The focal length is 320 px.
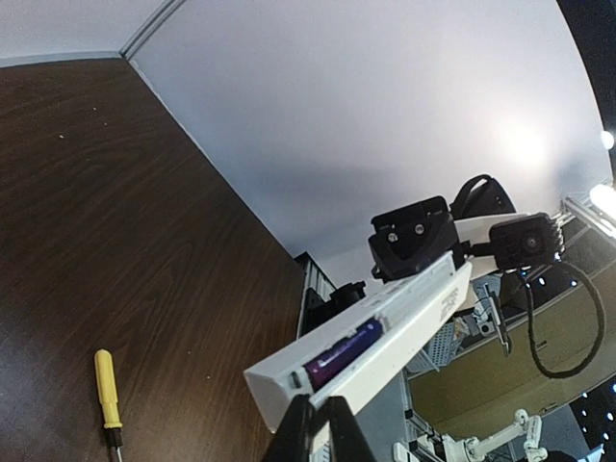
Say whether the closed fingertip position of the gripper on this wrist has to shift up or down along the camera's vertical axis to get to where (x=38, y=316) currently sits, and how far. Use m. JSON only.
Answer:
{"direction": "down", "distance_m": 0.021}

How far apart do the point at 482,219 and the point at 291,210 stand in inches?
23.86

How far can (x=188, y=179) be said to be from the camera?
1.928 feet

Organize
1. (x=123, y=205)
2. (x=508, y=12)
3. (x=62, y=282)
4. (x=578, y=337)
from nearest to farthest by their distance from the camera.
(x=62, y=282)
(x=123, y=205)
(x=508, y=12)
(x=578, y=337)

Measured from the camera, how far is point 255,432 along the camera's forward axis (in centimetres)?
39.6

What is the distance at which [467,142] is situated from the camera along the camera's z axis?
2.285ft

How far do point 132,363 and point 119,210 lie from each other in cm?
21.7

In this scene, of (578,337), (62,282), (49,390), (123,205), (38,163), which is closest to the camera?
(49,390)

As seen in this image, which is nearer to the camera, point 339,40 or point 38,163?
point 38,163

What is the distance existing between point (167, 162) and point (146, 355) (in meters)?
0.37

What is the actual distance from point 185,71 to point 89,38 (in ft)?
0.82

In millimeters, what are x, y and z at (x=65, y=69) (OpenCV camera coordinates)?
(-439, -300, 396)

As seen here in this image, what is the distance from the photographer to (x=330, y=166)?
0.75m

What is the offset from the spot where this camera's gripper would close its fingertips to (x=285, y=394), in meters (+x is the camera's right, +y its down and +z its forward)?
(-0.011, -0.005, 0.001)

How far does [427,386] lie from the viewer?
2781 mm

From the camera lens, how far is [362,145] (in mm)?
721

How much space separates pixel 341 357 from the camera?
110 millimetres

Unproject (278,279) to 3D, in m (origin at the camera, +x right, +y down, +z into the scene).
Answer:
(-0.081, 0.083, 0.689)

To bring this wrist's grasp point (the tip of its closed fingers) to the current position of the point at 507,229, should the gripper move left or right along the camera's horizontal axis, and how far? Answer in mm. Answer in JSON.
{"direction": "right", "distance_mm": 137}

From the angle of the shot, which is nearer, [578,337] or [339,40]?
[339,40]

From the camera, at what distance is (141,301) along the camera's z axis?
36.4 centimetres

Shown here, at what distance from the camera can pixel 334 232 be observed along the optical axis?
0.83 m

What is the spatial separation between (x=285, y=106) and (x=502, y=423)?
9.983 feet

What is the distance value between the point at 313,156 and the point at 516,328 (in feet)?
9.29

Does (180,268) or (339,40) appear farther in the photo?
(339,40)

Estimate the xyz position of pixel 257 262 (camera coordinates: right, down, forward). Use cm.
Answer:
(-12.0, 4.3, 65.3)

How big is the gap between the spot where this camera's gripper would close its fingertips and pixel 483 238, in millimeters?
196
